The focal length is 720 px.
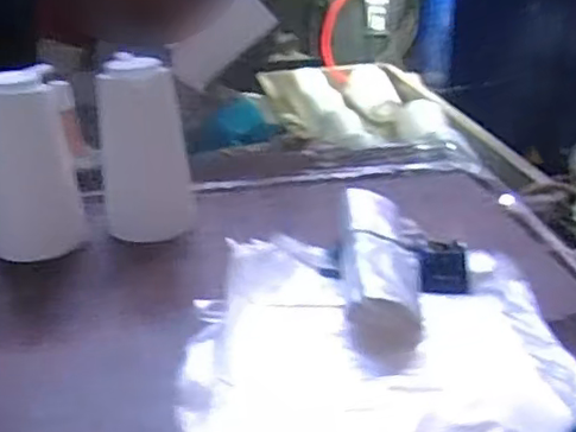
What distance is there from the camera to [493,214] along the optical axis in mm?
1106

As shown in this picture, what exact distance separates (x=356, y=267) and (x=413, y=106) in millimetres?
1370

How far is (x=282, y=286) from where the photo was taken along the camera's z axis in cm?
80.6

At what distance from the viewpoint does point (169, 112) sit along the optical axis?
3.288 ft

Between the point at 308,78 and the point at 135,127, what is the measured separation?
1.268m

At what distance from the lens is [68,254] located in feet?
3.236

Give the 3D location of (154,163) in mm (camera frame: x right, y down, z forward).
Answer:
(-186, -74, 1004)

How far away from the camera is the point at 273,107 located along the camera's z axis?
2.215 m

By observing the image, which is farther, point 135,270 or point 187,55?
point 187,55

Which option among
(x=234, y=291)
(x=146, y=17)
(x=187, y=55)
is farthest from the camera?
(x=146, y=17)

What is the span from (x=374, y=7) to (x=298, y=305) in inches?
77.35

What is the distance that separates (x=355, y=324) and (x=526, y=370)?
16.8 centimetres

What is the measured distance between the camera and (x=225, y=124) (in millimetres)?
1813

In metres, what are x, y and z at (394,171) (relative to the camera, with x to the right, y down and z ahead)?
(0.181, -0.076, 1.239)

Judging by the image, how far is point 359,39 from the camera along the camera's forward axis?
2621 mm

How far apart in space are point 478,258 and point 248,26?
0.862 m

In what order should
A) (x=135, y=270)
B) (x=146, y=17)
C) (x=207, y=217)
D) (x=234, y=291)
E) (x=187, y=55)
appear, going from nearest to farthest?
(x=234, y=291), (x=135, y=270), (x=207, y=217), (x=187, y=55), (x=146, y=17)

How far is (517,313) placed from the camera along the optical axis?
2.600ft

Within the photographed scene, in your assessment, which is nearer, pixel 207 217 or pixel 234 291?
pixel 234 291

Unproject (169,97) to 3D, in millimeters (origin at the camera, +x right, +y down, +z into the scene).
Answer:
(-165, -165, 999)

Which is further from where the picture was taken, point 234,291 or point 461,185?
point 461,185

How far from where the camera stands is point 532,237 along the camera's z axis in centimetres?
103.5

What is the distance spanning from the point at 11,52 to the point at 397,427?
219.6 cm
